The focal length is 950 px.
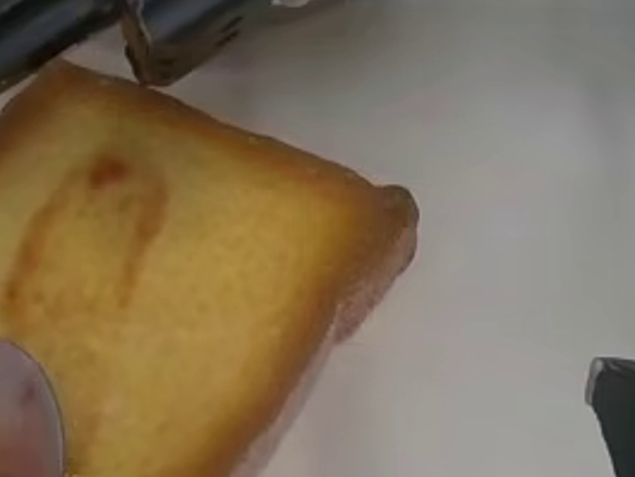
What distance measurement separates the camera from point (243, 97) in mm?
278

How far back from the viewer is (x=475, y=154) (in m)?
0.27

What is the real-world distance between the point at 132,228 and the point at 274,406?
0.180 feet

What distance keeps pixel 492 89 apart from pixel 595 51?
39 millimetres

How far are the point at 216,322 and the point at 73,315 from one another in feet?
0.10

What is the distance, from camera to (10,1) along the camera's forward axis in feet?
0.56

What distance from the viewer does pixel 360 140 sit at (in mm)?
269

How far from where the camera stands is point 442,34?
0.990 feet

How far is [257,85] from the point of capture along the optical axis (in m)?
0.28

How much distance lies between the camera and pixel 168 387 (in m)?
0.19

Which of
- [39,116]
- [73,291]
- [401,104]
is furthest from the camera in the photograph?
[401,104]

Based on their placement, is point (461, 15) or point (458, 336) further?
point (461, 15)

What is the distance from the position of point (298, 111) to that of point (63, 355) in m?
0.11

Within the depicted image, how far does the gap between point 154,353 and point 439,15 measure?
0.534 feet

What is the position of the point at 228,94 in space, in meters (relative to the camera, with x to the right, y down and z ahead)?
(-0.026, -0.042, 0.277)

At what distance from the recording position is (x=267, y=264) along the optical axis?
8.40 inches

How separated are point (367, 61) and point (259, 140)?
0.216ft

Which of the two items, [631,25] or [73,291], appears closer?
[73,291]

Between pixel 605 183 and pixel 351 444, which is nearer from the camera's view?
pixel 351 444

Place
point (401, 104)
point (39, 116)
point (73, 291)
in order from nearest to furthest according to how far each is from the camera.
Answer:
point (73, 291) < point (39, 116) < point (401, 104)

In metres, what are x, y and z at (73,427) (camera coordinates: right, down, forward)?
(-0.049, 0.038, 0.183)

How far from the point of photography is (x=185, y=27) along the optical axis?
17.6 centimetres

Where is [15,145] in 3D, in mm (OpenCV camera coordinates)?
(-75, -23, 230)
